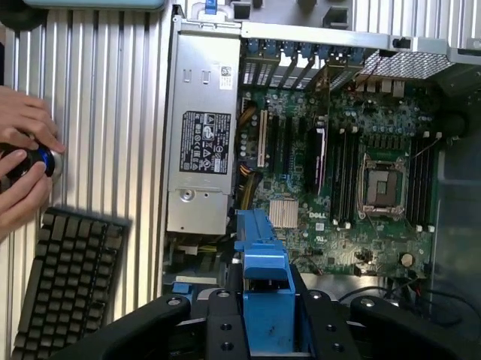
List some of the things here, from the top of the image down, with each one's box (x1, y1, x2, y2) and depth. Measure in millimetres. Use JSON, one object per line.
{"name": "green motherboard", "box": [238, 86, 439, 277], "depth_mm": 461}
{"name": "black RAM module", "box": [283, 117, 293, 174], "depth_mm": 457}
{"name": "black RAM module", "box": [304, 128, 326, 195], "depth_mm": 396}
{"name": "black RAM module", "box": [331, 129, 360, 228], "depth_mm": 453}
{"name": "black keyboard", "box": [11, 208, 128, 360], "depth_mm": 450}

